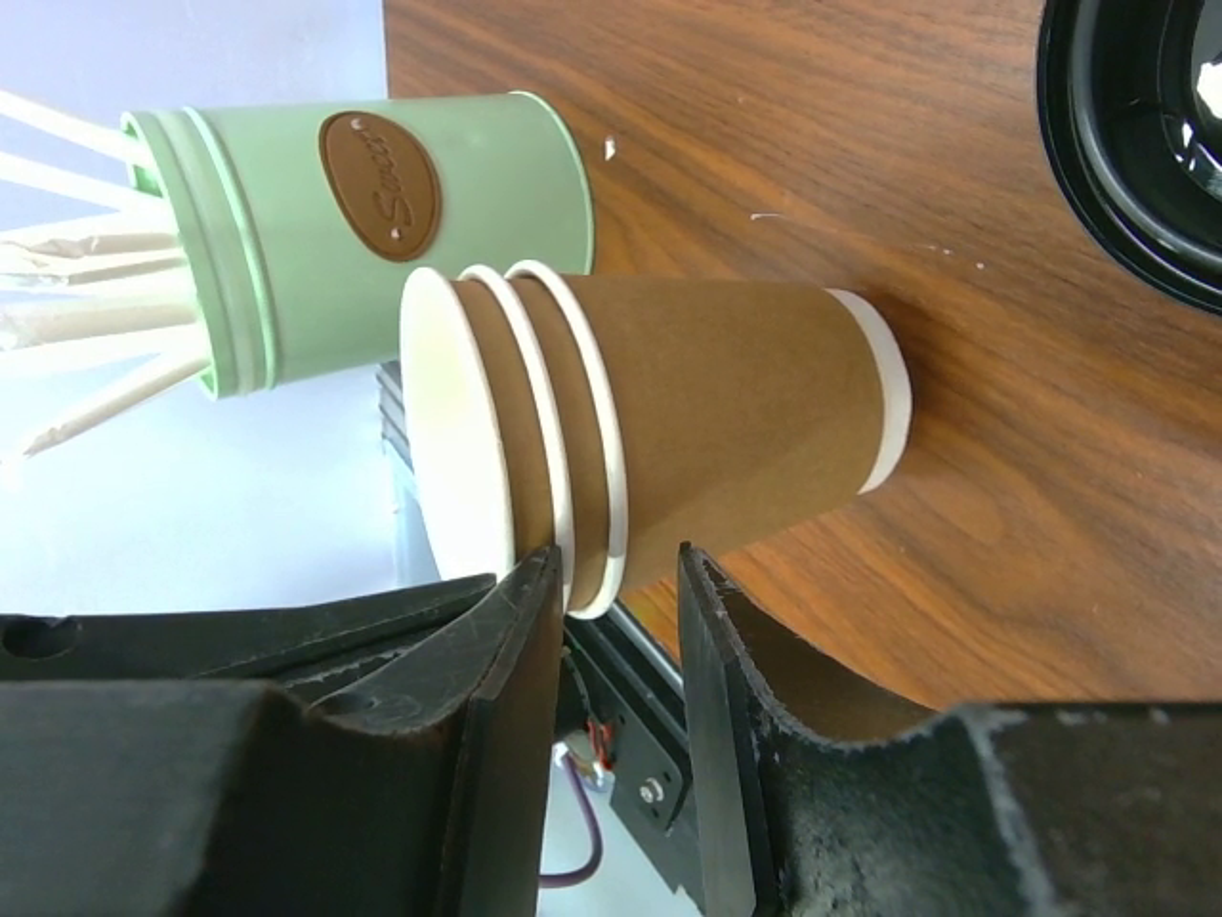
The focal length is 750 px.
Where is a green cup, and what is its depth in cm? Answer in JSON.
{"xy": [308, 209], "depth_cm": 25.4}
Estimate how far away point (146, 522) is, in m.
0.547
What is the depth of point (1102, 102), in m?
0.124
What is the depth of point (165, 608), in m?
0.598
